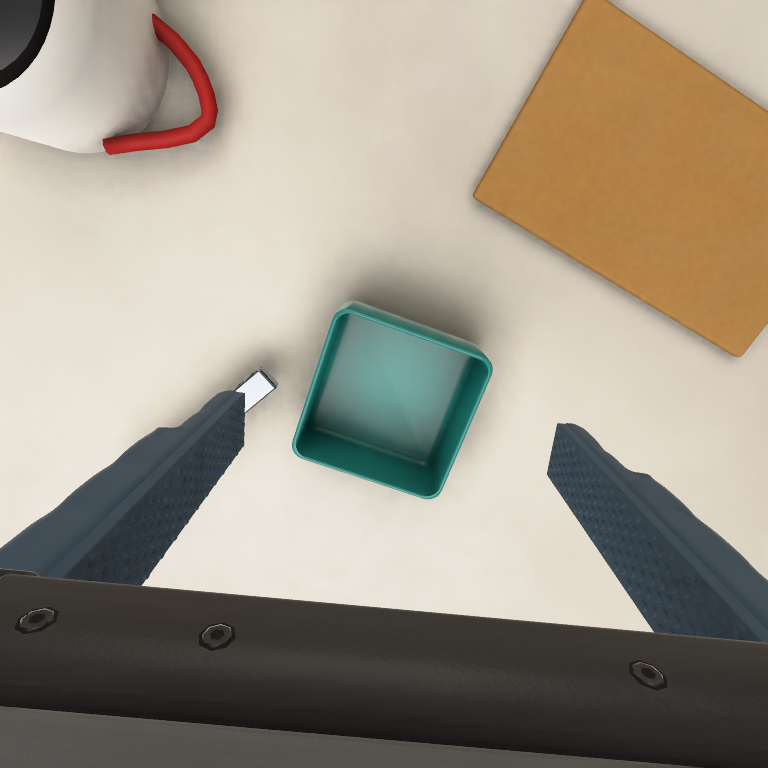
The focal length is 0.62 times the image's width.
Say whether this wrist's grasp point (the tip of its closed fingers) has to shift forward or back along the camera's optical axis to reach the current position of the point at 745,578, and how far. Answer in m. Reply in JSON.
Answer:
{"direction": "back", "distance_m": 0.098}

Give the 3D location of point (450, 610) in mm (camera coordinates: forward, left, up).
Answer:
(412, -56, -189)

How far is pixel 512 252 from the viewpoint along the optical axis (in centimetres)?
33.3

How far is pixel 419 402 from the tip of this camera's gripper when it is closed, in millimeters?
154

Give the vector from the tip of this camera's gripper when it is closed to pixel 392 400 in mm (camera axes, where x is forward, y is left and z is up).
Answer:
(153, 0, 9)

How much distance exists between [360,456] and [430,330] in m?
0.102

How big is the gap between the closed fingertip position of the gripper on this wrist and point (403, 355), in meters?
0.149

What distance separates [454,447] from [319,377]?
99mm

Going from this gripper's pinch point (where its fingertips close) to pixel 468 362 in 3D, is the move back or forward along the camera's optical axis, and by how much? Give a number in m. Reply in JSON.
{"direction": "forward", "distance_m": 0.143}

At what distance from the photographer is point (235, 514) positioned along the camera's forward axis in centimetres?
39.0

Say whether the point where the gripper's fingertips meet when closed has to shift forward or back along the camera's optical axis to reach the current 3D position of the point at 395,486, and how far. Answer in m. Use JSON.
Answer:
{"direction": "forward", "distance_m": 0.120}

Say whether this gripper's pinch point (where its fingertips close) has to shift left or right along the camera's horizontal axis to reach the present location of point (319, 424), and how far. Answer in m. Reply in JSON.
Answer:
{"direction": "left", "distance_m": 0.054}

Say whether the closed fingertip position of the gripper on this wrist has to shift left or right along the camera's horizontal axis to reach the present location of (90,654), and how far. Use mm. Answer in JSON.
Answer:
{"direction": "left", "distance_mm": 43}

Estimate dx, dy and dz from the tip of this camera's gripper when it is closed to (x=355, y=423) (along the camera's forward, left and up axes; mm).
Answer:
(158, 27, -8)

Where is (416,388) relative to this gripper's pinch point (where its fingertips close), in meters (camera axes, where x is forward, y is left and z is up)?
(0.150, -0.017, 0.018)

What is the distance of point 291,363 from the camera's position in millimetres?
356

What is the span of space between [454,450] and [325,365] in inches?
4.20

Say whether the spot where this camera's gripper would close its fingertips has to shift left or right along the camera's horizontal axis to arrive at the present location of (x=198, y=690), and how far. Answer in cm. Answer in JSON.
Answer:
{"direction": "left", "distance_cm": 2.8}

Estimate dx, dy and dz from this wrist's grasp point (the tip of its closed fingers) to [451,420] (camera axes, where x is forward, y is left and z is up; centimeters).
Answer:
(14.8, -4.2, -0.5)

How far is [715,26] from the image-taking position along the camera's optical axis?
29.6cm
